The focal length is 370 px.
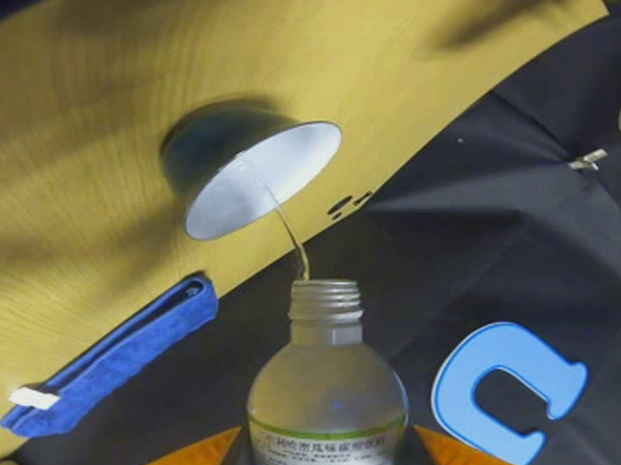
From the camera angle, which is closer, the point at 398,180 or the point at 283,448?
the point at 283,448

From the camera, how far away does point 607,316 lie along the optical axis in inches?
20.81

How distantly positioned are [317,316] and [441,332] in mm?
477

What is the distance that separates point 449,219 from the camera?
1.759 feet

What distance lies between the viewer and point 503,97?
0.488 metres

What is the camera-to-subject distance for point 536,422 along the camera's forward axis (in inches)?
16.56

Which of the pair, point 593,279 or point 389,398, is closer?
point 389,398

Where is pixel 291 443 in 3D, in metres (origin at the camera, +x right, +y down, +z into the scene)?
(-0.007, 0.072, 0.089)

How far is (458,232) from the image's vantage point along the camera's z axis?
0.533 metres

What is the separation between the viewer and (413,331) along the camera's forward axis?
0.526 m

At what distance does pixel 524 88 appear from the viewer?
0.472 meters

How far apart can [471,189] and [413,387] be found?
36.7cm

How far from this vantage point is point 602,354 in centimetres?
48.7

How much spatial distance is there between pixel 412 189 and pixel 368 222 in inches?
3.78

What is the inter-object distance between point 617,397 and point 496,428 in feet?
1.076

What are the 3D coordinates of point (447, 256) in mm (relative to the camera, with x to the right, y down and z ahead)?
(217, 38, 534)

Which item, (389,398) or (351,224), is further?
(351,224)
